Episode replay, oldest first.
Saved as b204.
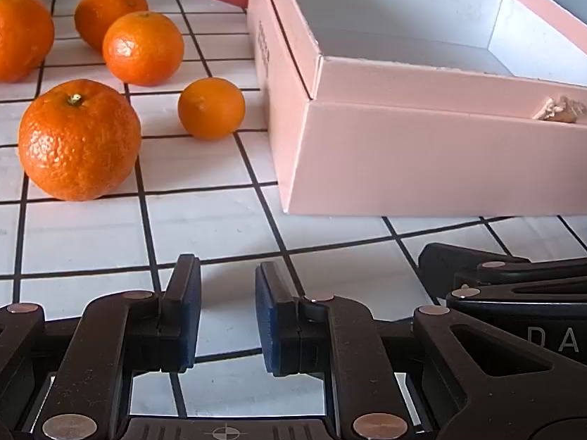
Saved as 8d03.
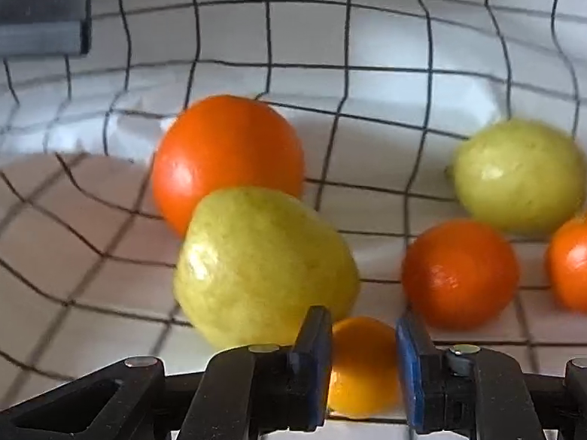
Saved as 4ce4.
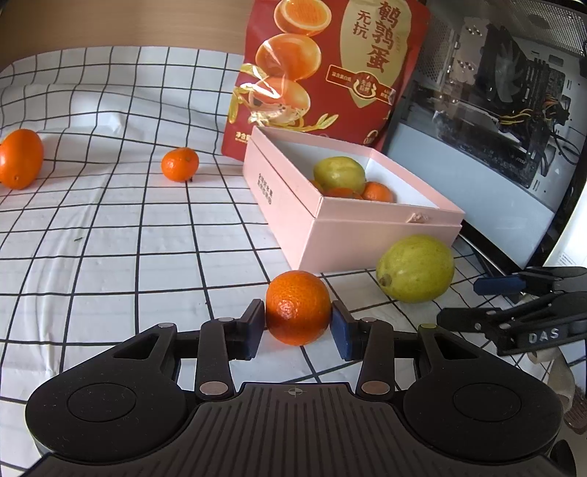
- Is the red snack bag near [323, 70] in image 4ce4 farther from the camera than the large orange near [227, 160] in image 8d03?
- yes
